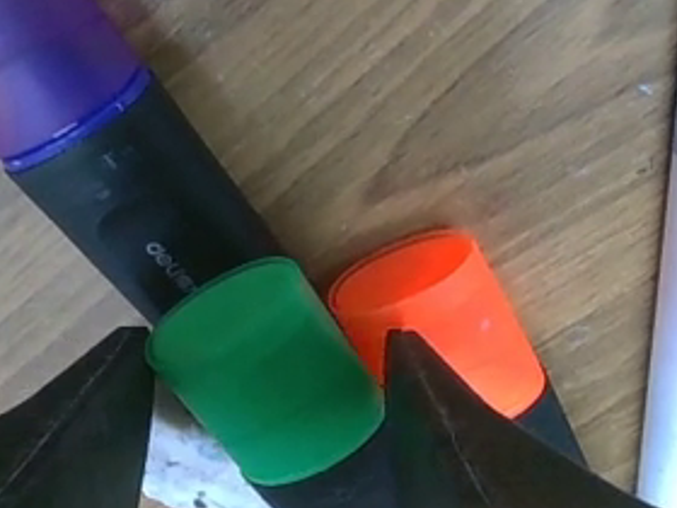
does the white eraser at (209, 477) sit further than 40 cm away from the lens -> No
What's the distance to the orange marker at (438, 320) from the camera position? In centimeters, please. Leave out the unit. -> 15.2
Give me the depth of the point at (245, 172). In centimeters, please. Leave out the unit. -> 15.5
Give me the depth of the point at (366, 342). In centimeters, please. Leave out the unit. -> 15.4
